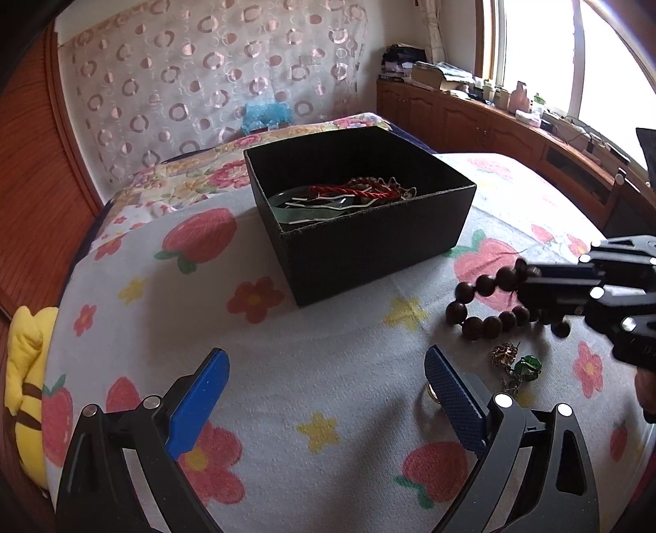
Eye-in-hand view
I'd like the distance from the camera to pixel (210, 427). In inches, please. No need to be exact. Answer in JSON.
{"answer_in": 4}
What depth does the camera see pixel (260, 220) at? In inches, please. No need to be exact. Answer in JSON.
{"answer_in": 8}
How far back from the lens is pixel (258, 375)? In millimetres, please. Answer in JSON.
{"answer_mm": 122}
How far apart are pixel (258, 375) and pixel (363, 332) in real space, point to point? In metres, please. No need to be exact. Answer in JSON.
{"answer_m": 0.06}
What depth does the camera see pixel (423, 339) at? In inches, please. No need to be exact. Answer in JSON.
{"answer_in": 5}
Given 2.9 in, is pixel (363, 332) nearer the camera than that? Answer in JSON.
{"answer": false}
